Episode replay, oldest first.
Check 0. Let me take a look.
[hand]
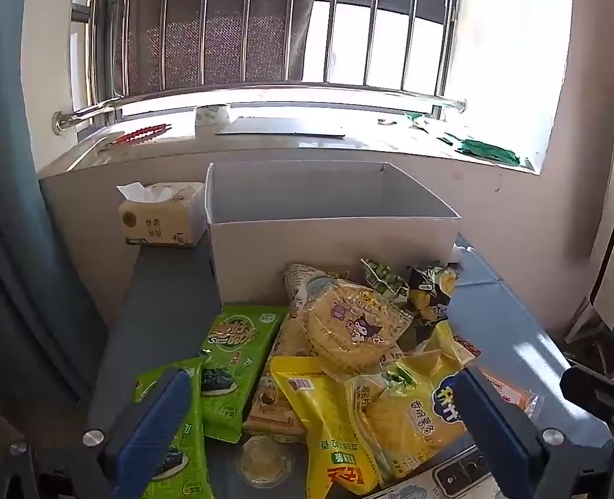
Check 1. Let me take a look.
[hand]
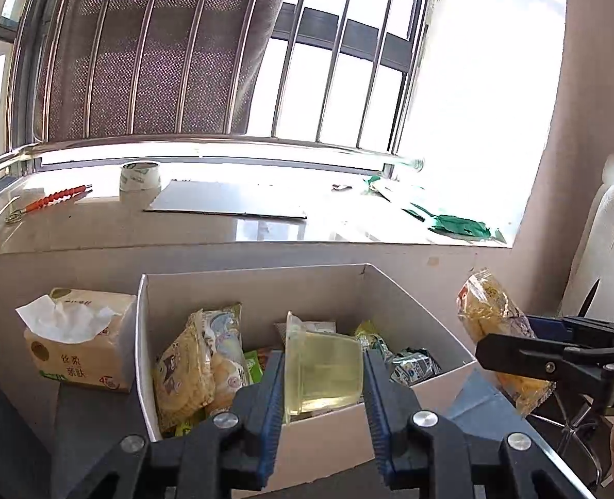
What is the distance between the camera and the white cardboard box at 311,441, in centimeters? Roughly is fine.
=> approximately 20 centimetres
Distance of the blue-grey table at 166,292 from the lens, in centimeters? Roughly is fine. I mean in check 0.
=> approximately 39 centimetres
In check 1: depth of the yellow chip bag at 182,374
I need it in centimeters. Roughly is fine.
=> approximately 24 centimetres
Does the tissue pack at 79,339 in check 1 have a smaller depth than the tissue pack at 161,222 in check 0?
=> yes
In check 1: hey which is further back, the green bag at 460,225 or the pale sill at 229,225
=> the green bag
